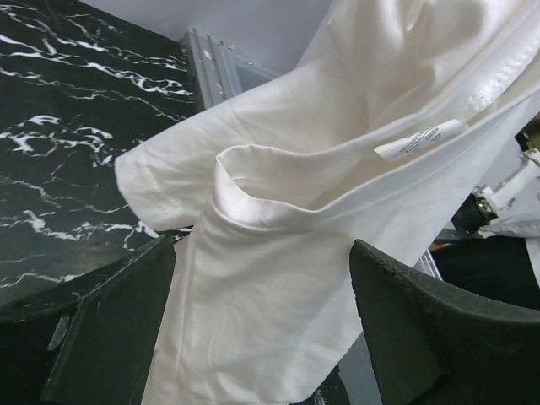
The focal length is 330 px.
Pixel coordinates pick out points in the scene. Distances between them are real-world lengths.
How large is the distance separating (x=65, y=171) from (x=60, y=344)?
30.7 centimetres

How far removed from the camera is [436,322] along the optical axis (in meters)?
0.073

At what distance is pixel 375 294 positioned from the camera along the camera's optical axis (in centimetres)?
11.3

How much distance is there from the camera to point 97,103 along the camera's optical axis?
0.387 metres

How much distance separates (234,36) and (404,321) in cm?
63.4

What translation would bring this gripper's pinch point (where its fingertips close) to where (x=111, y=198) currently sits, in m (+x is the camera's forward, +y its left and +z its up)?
(0.195, 0.157, 0.025)

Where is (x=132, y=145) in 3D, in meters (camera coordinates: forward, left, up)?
(0.391, 0.156, 0.070)

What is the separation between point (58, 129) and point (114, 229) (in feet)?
0.402

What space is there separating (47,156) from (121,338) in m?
0.295

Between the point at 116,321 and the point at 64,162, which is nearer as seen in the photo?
the point at 116,321

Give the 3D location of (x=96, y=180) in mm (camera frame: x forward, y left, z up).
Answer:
(342, 174, 25)

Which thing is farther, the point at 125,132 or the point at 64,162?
the point at 125,132

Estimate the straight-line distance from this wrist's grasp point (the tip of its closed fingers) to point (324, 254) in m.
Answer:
0.030

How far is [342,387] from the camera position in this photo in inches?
16.64

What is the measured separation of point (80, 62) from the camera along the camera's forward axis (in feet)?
1.308

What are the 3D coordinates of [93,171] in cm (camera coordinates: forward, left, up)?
(34.5, 17.9, 3.5)

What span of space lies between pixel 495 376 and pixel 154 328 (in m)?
0.108

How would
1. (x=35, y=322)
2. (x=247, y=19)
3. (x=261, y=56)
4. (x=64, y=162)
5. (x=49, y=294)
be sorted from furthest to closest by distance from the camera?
1. (x=261, y=56)
2. (x=247, y=19)
3. (x=64, y=162)
4. (x=49, y=294)
5. (x=35, y=322)

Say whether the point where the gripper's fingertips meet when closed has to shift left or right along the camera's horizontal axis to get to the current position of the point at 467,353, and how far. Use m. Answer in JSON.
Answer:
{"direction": "right", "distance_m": 0.041}

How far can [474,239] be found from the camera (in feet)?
3.039

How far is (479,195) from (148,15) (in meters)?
0.909

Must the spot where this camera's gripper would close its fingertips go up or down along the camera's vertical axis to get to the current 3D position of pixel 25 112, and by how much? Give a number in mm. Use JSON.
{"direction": "up", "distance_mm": 111}

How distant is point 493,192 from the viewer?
89.5 centimetres

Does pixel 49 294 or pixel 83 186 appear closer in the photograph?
pixel 49 294

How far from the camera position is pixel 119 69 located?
17.08 inches

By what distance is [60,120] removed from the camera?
34.7 centimetres

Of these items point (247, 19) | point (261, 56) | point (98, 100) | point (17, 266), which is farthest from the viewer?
point (261, 56)
